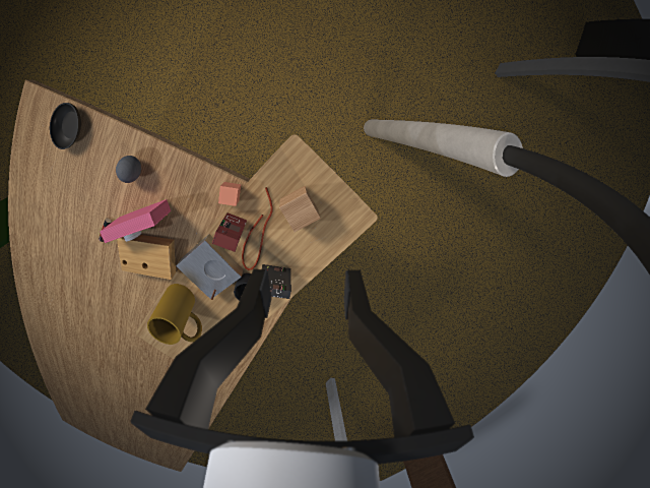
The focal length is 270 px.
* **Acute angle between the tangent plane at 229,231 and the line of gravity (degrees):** 1°
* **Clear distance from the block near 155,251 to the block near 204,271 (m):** 0.012 m
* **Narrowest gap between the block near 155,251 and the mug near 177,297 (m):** 0.027 m
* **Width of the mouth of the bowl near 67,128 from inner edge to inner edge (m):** 0.082 m
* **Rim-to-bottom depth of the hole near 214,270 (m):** 0.005 m
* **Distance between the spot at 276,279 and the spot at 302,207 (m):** 0.133 m
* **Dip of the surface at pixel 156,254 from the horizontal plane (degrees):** 0°
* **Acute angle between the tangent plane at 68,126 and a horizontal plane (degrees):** 0°
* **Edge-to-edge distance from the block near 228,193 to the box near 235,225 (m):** 0.023 m
